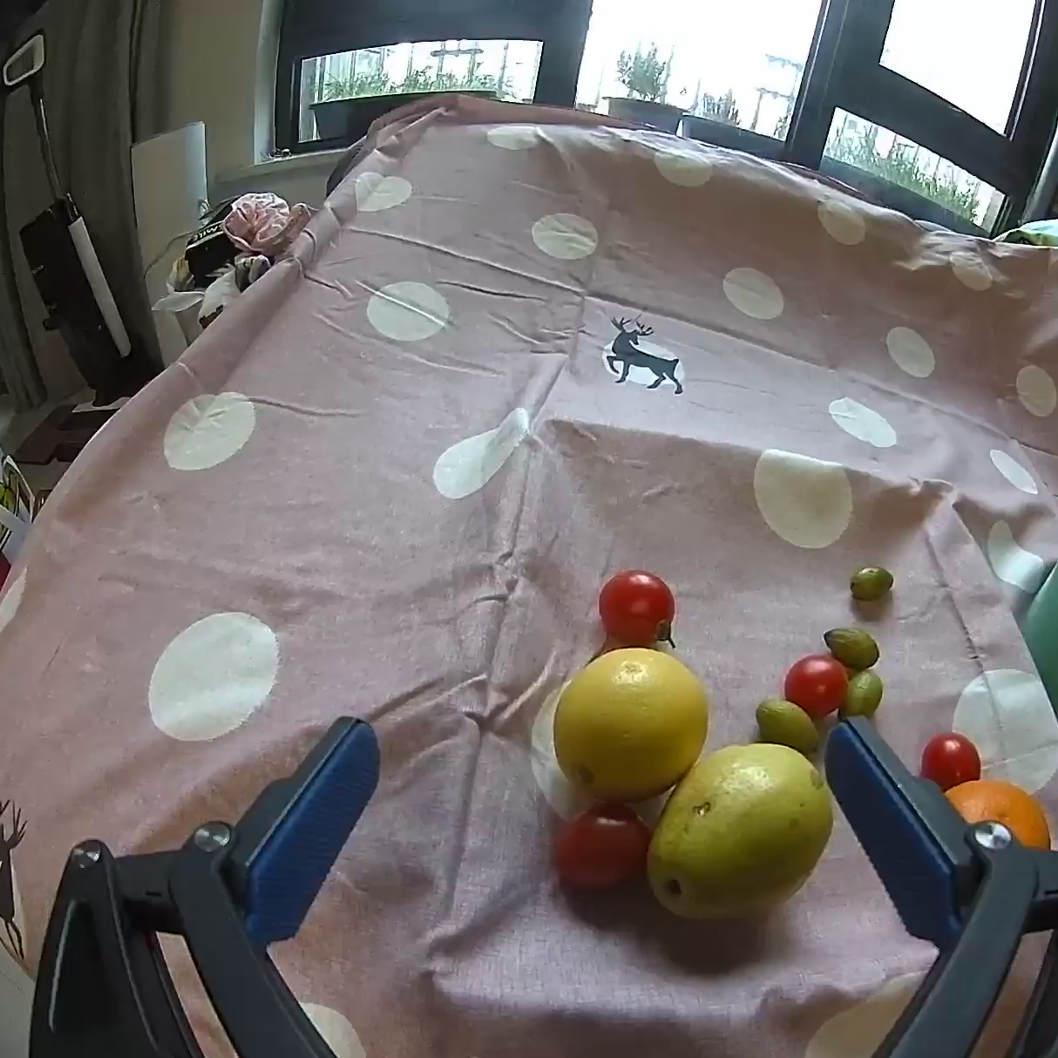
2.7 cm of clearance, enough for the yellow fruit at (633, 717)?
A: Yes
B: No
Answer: B
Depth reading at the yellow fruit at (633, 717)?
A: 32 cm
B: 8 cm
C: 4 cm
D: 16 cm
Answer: D
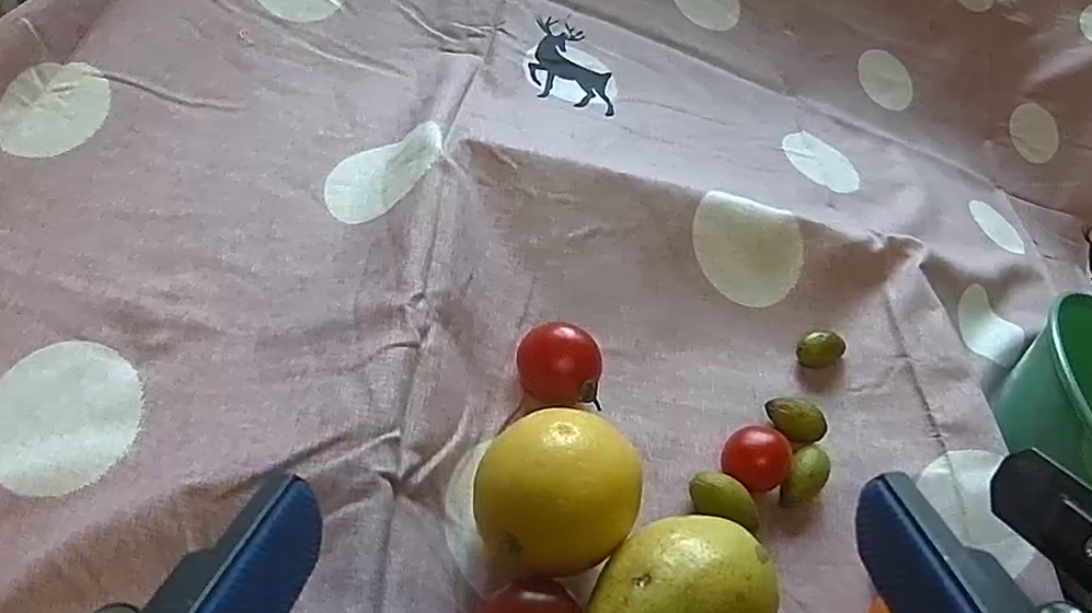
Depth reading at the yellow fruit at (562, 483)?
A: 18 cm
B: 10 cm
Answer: A
